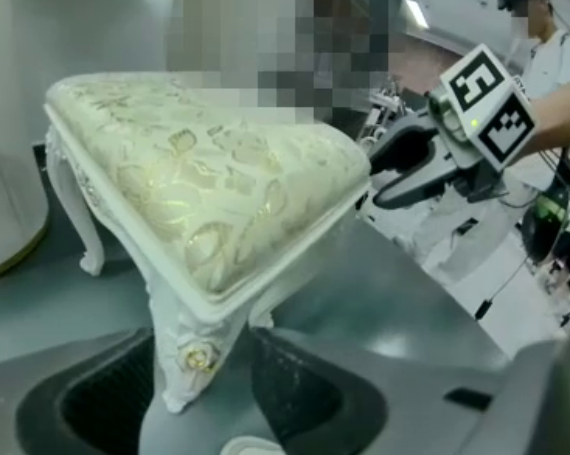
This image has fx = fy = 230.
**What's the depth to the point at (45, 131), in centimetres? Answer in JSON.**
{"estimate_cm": 50.3}

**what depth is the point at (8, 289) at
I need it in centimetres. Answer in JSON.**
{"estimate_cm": 28.3}

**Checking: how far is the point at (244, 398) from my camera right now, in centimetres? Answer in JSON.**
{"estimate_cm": 38.3}

